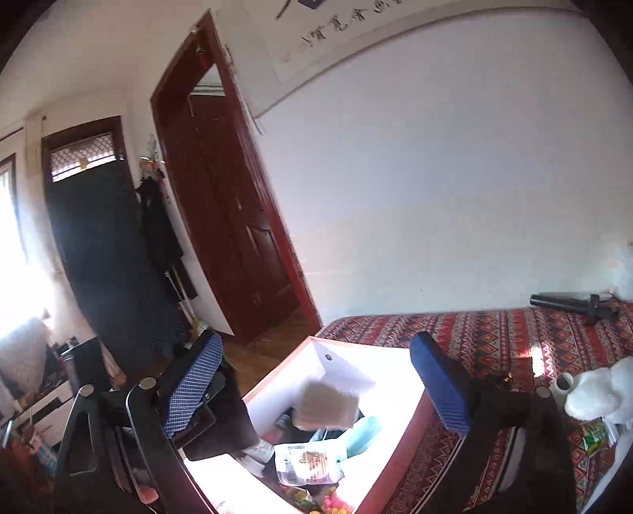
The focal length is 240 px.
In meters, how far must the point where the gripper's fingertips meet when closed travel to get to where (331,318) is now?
0.924

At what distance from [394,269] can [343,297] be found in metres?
0.254

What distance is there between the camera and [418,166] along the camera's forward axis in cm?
57.9

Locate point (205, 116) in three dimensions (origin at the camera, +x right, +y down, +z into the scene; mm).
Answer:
(-827, -1117, 1501)

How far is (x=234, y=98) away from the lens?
2.644 feet

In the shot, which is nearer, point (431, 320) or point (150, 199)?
point (431, 320)

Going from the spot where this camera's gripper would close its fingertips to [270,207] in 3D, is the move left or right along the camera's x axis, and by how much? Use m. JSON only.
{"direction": "left", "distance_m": 0.173}

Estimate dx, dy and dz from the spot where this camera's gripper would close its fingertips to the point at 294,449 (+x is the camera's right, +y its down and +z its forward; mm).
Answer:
(-30, 263, 172)

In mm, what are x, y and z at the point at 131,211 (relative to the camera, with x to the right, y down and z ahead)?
(-1662, -458, 1747)

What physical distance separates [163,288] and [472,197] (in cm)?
234.0

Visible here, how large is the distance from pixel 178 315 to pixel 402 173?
2244 mm

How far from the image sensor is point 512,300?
0.536 m

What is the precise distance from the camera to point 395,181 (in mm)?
635

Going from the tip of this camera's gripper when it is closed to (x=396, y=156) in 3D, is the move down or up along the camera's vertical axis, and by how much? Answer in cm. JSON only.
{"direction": "up", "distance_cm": 32.9}

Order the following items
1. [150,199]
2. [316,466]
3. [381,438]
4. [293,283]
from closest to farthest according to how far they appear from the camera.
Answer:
[316,466]
[381,438]
[293,283]
[150,199]

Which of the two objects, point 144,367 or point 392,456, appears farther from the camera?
point 144,367

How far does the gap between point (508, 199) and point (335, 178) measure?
527mm

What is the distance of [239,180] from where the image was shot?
1742 mm

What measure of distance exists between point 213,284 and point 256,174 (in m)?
0.958

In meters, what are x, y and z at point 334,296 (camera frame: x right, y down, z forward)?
(0.086, 0.138, 0.958)

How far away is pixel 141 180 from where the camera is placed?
1681 mm

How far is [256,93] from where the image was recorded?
0.749 metres

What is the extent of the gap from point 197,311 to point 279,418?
6.042ft

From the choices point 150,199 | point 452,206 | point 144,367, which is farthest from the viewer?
point 144,367

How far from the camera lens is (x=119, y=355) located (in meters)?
1.580

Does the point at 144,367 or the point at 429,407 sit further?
the point at 144,367

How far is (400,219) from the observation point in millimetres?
675
